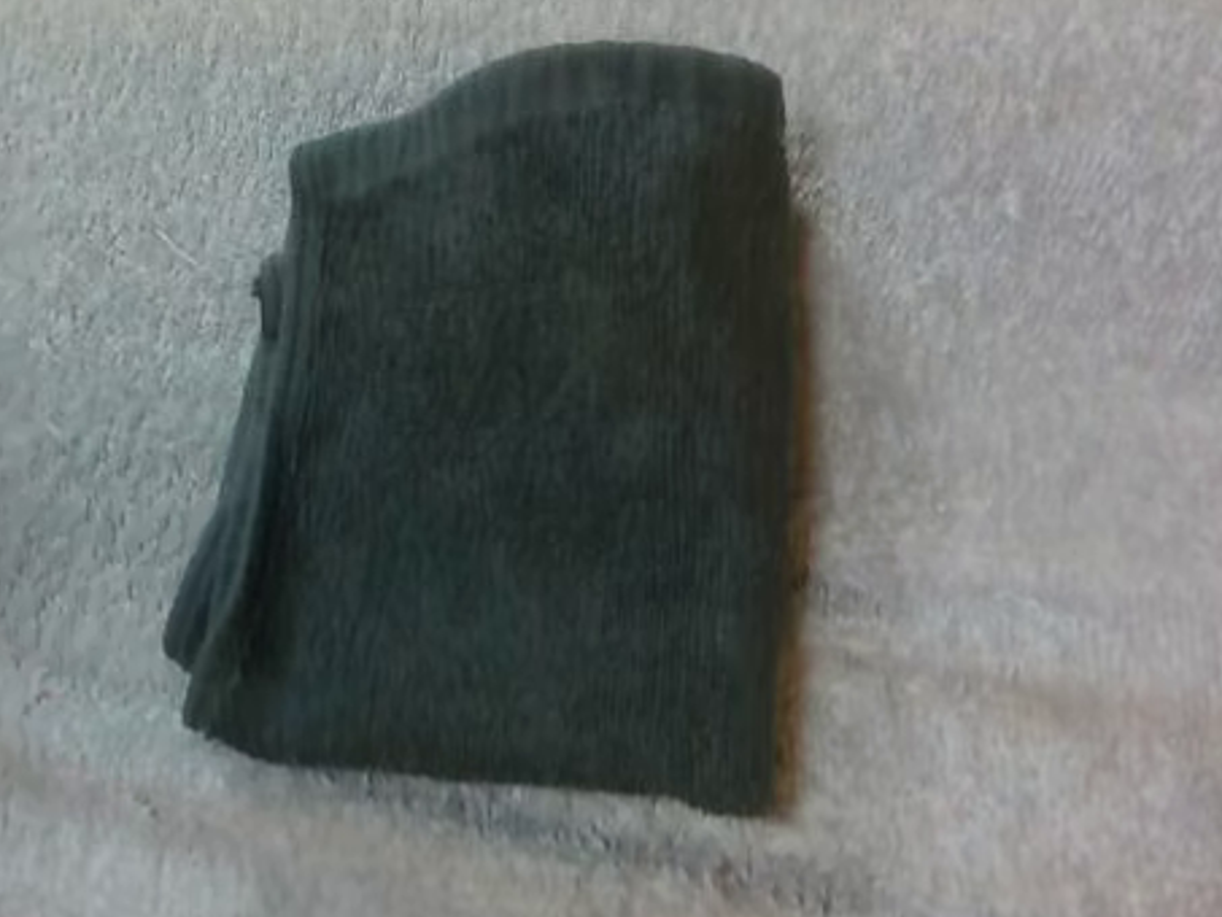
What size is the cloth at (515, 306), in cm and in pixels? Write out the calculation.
True size ≈ 15.7 cm
Opposite edges: (462, 779), (545, 50)
Size in pixels = √((545 - 462)² + (779 - 50)²) = 734 px
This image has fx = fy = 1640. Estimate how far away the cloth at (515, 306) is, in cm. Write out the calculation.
Depth = focal length × true size / size in pixels = 1640 × 15.7 / 734 = 35.1 cm
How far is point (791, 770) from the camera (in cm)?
31.5
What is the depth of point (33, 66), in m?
0.411
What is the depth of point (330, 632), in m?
0.350
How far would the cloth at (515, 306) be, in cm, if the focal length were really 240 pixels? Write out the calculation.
Depth = focal length × true size / size in pixels = 240 × 15.7 / 734 = 5.1 cm
